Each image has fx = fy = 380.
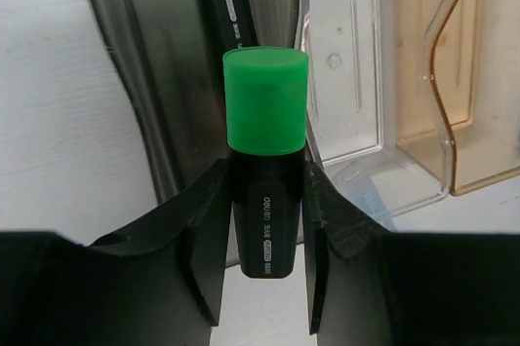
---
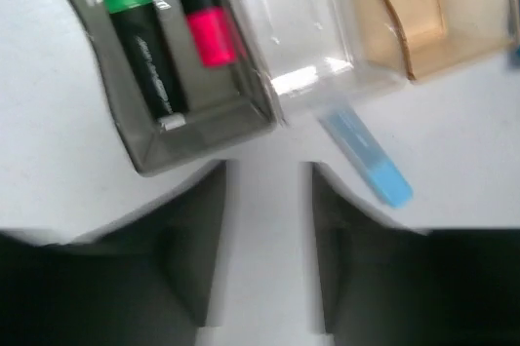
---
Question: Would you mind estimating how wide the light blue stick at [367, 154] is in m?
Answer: 0.026 m

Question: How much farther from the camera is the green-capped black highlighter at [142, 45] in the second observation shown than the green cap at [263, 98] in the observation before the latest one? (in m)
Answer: 0.114 m

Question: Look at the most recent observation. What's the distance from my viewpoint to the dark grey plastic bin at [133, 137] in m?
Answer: 0.214 m

